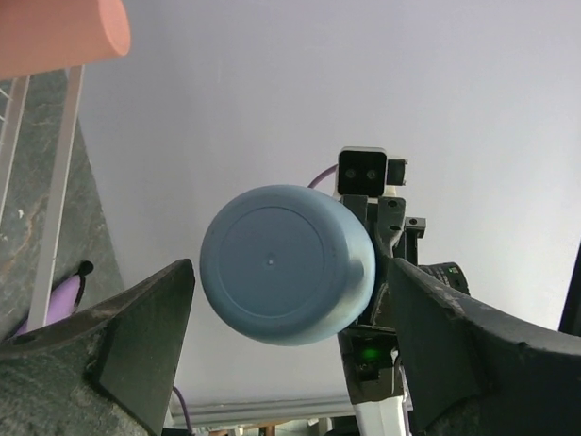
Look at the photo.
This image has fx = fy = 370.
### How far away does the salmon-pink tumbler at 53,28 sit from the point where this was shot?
12.1 inches.

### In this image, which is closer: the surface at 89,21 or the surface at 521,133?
The surface at 89,21.

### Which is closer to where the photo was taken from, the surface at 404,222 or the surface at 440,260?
The surface at 404,222.

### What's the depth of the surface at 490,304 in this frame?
31.6 inches.

